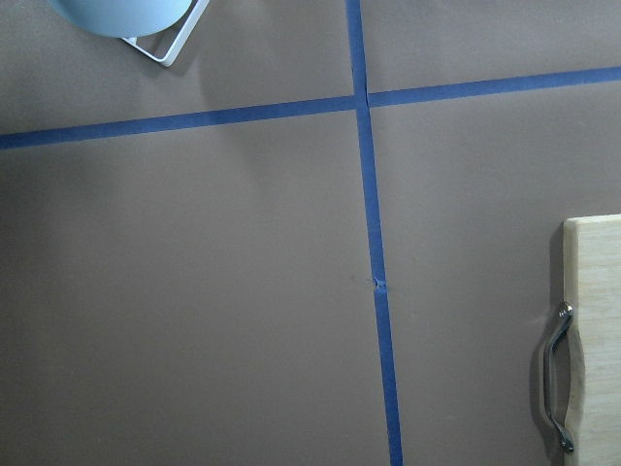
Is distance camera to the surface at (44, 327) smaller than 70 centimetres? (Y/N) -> Y
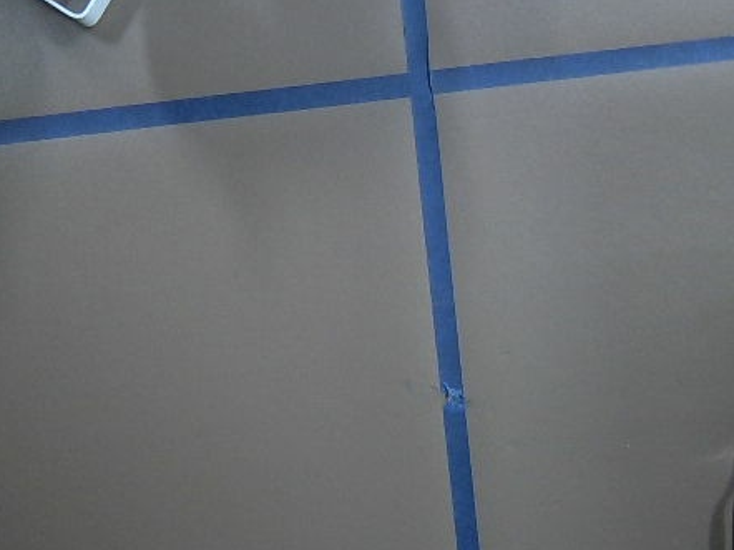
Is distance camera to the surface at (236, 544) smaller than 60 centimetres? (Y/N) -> Y
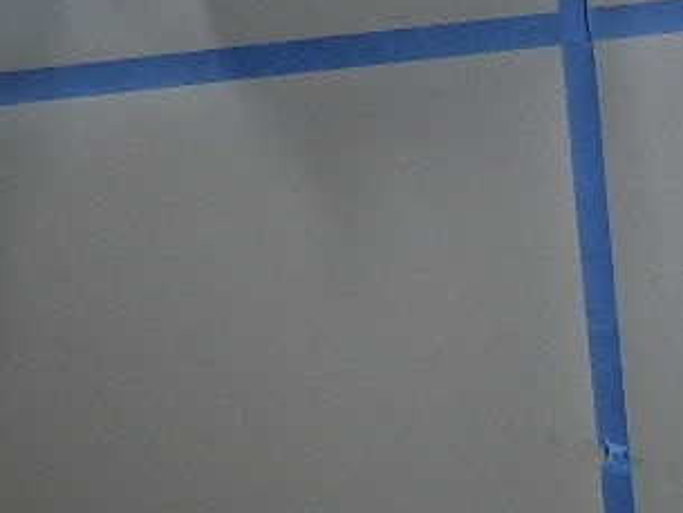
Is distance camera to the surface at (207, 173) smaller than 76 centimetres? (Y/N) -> Y
